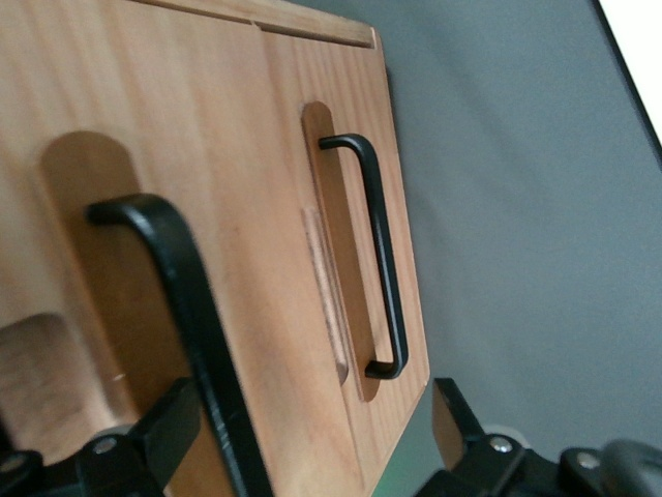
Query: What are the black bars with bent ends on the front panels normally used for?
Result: Pulling the panels open
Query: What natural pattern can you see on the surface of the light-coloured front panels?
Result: Streaky grain lines
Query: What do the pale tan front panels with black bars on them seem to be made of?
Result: Wood
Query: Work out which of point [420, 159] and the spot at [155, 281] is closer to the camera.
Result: The spot at [155, 281].
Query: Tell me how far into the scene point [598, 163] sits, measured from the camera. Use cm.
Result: 29.0 centimeters.
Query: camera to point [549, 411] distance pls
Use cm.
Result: 37.3 centimeters.
